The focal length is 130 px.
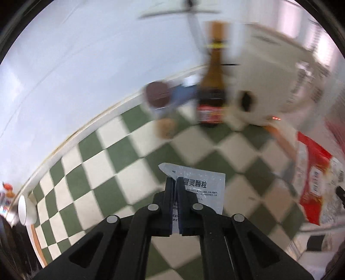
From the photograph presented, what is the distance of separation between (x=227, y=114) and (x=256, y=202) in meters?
0.244

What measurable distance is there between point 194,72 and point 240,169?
349 mm

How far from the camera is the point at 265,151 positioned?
0.273 meters

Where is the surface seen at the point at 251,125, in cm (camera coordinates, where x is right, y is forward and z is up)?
(21.6, 31.6, 5.7)

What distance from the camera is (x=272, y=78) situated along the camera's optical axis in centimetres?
18.3

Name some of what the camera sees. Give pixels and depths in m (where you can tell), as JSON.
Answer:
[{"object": "brown-lidded jar", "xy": [156, 94], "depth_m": 0.225}, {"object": "green-and-white checked tablecloth", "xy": [103, 164], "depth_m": 0.299}, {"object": "sugar bag", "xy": [313, 179]}, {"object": "brown sauce bottle", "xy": [212, 86], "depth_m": 0.229}, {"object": "white kettle", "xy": [265, 82], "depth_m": 0.200}, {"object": "small silvery sachet", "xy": [207, 189], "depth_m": 0.126}]

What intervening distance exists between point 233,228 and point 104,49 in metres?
0.348

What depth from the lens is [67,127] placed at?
0.275m

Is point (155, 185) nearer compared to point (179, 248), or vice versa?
point (179, 248)

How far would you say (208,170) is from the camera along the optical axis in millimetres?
271

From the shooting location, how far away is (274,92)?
20.3cm

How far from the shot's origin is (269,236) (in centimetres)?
17.1

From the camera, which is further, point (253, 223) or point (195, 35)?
point (195, 35)

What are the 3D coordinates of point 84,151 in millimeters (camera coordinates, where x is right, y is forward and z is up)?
(-255, 319, -16)

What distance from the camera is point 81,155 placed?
0.313 meters

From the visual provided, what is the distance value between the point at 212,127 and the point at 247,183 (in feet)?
0.535

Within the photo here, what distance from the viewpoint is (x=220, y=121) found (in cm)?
30.0

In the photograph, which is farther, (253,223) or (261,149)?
(261,149)
